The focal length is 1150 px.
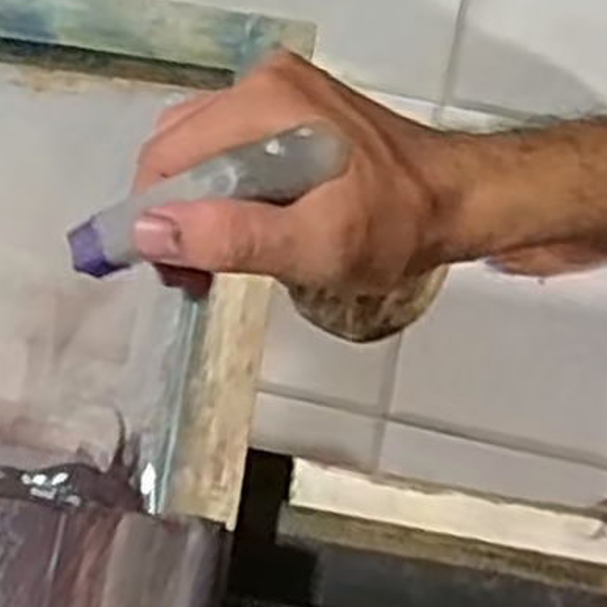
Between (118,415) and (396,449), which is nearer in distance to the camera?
(118,415)

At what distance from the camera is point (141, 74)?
0.62m

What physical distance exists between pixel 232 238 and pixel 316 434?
1007mm

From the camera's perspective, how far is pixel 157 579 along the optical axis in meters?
0.50

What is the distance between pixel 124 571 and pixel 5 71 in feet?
0.93

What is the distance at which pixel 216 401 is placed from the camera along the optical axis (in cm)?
56.8

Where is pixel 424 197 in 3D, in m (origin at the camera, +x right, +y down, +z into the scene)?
(0.039, -0.035, 0.379)

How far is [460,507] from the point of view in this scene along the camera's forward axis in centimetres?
61.0

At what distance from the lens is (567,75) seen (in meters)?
1.46

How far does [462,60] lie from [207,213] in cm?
115.7

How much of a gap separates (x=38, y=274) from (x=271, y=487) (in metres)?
0.17

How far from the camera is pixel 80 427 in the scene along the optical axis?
0.59 meters

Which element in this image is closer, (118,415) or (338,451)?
(118,415)

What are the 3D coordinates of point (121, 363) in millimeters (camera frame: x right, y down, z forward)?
(-96, 31, 603)

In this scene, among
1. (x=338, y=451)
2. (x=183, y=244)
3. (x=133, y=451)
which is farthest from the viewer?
(x=338, y=451)

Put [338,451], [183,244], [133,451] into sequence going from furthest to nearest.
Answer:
1. [338,451]
2. [133,451]
3. [183,244]

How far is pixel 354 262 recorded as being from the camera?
36.4cm

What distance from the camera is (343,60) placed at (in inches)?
56.28

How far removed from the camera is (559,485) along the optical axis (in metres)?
1.38

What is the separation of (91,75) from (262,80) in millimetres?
272

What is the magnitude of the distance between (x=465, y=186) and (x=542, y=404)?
1.03 m

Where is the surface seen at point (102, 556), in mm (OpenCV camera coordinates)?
(-93, 115, 535)
